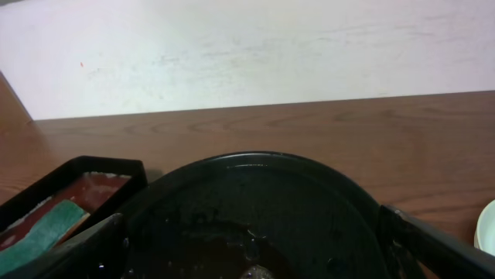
Query: Compute the distance along the gripper's forward axis from the finger tips to the sponge. Reply in plain English.
Result: In the gripper's forward direction, the gap from the tips to the sponge measures 19.1 centimeters.
Query: Sideways distance, fingertips to the sponge? Reply in plain English.
Result: Laterally, the sponge lies away from the gripper tips by 25.9 centimeters to the left.
